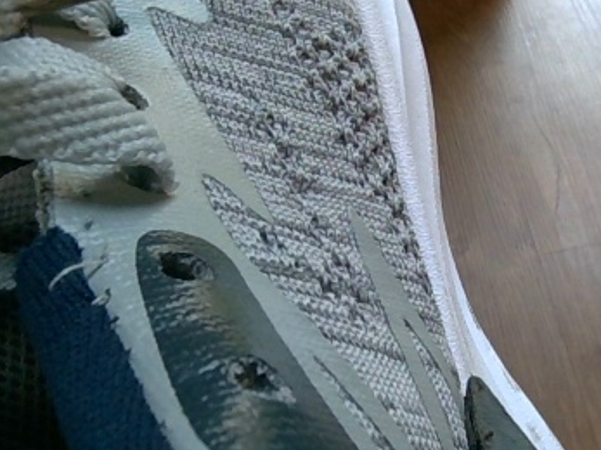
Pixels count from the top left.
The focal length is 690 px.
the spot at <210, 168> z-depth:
3.1 inches
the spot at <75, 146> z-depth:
2.8 inches
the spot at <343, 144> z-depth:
3.8 inches
